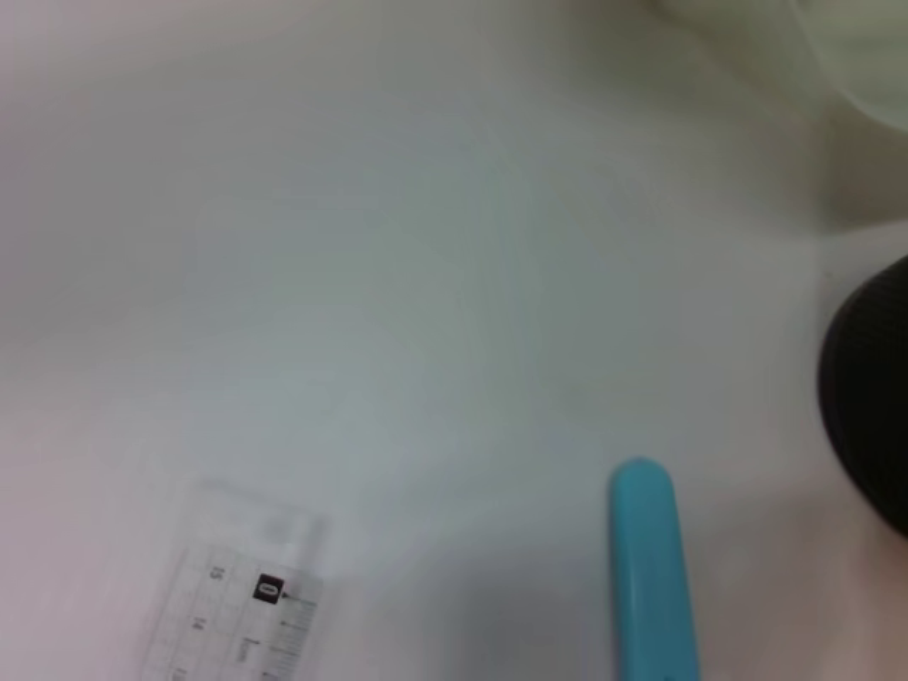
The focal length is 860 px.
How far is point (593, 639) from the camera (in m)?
0.193
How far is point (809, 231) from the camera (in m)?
0.230
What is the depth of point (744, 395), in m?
0.214
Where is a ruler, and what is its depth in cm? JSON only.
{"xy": [234, 602], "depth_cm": 17.4}
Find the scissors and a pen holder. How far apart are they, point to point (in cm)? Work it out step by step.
Scissors: pixel (651, 568), depth: about 19.2 cm
Pen holder: pixel (868, 390), depth: about 20.1 cm
Difference across the image: about 6.5 cm
Depth difference = 20.1 - 19.2 = 0.9 cm
Distance = sqrt(difference across the image^2 + depth difference^2) = sqrt(6.5^2 + 0.9^2) = 6.6 cm
